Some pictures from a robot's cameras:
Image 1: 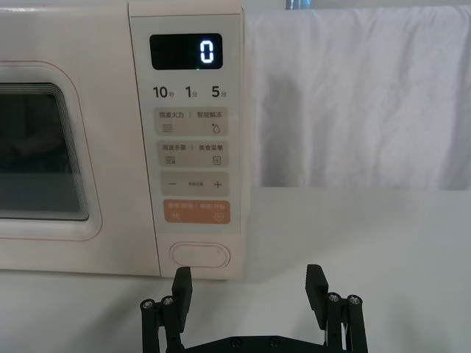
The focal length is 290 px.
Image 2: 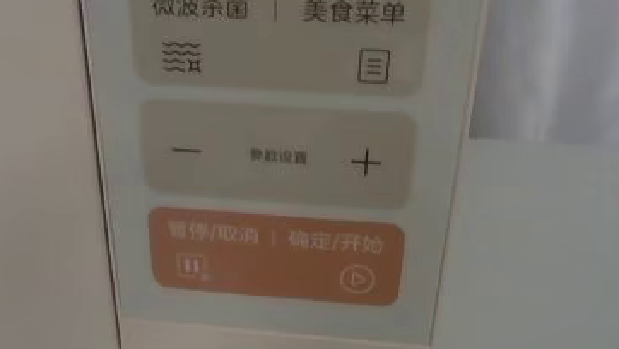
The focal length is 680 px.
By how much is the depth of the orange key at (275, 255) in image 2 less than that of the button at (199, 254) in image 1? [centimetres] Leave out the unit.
11.7
